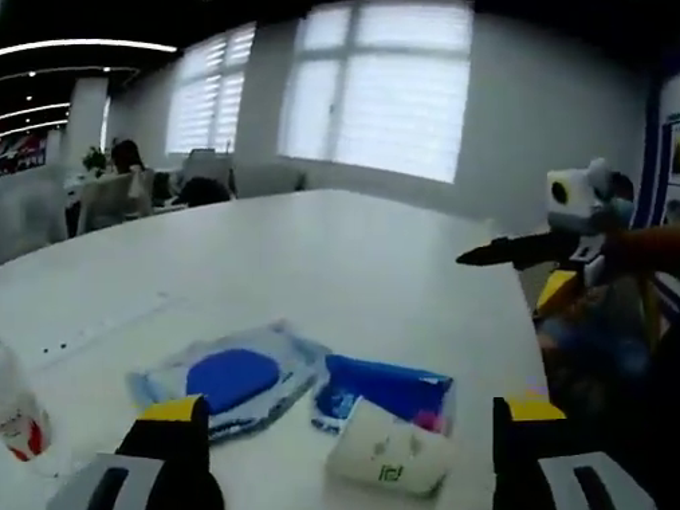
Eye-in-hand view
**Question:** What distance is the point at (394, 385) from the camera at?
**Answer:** ~0.261 meters

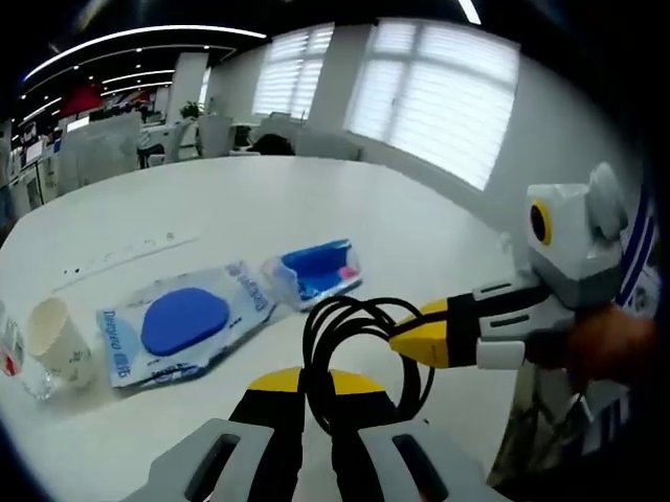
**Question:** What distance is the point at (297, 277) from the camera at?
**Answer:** ~0.300 meters

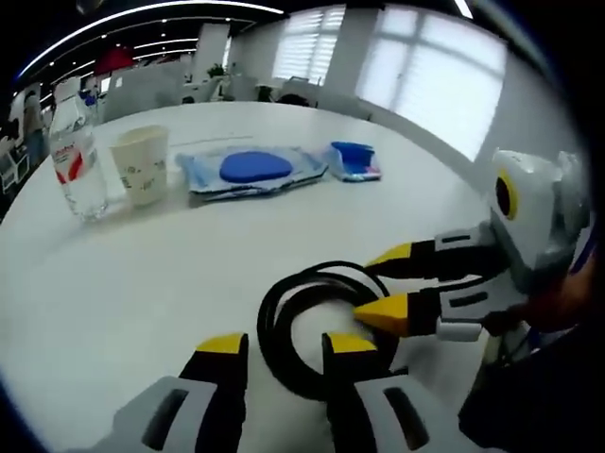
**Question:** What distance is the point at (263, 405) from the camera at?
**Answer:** ~0.096 meters

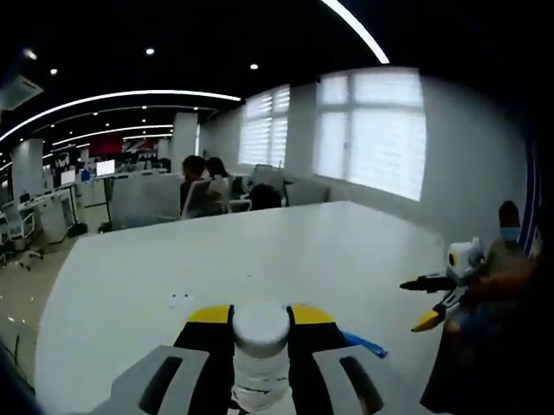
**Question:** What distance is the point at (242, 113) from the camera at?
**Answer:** ~3.894 meters

